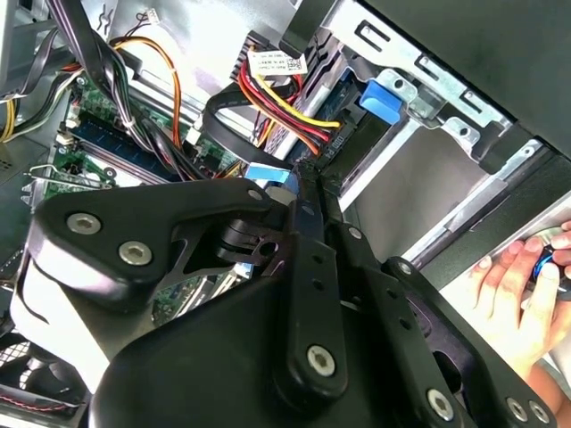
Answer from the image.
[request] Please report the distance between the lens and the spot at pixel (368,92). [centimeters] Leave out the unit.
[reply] 14
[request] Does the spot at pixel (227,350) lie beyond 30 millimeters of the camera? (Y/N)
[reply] Y.
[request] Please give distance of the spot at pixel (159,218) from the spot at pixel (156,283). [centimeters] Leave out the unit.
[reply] 2
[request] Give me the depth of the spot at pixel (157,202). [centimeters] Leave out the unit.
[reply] 9
